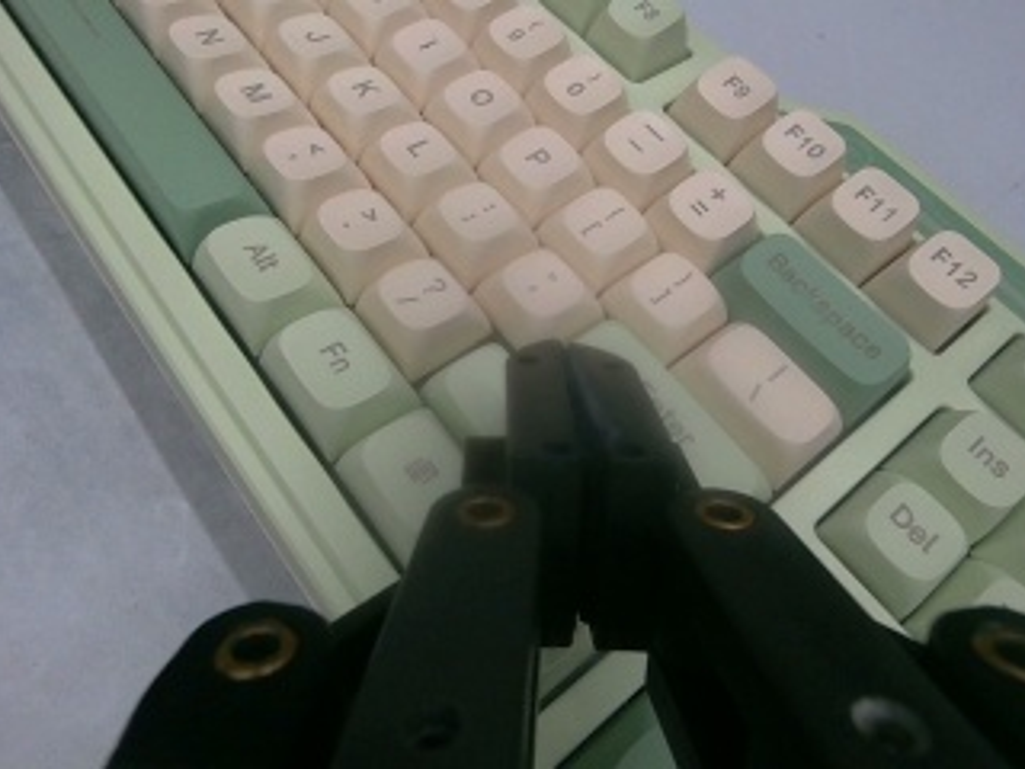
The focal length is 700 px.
Relative to the camera, the wide green key at (x=789, y=296) sits at a depth of 0.125m.
As the crow flies, the keyboard at (x=382, y=187) to the wide green key at (x=789, y=296) is 0.078m.
At full length, the wide green key at (x=789, y=296) measures close to 0.035m.
The photo places the keyboard at (x=382, y=187) at a depth of 0.133m.
